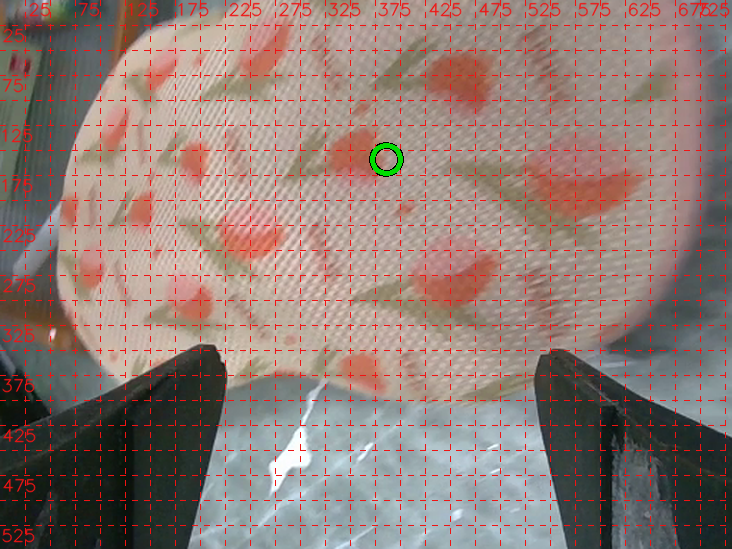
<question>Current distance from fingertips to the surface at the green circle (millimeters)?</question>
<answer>about 78 millimetres</answer>
